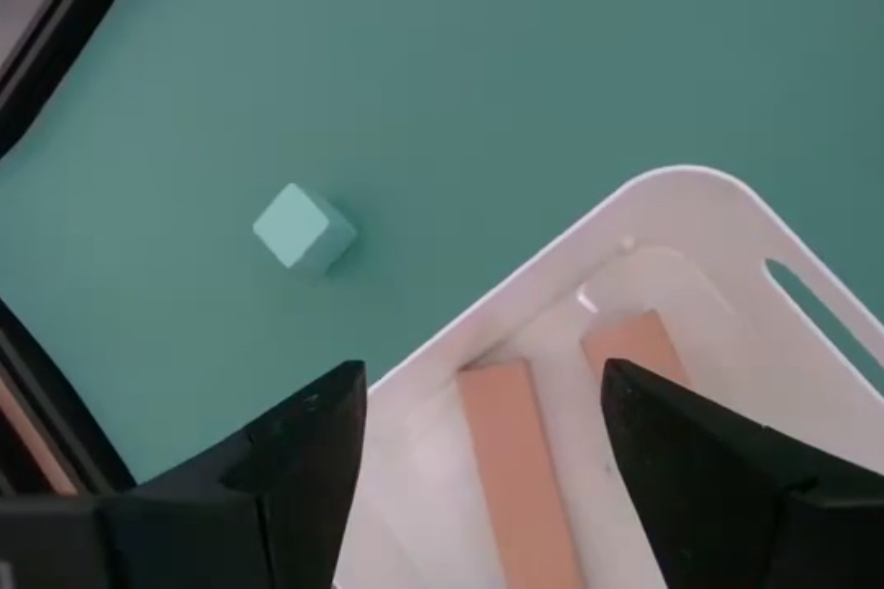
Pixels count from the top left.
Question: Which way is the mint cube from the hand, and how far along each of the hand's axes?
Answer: Left 0.071 m, up 0.003 m, forward 0.138 m

